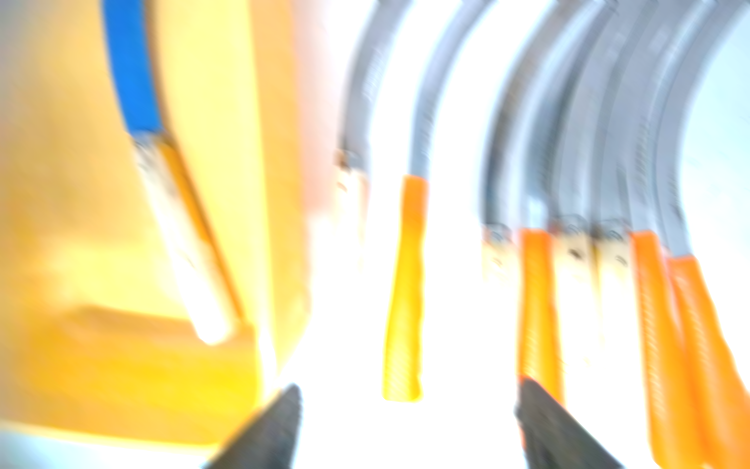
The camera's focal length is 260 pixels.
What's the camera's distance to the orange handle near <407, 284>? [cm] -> About 17.0 cm
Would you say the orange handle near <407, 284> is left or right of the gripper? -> Right
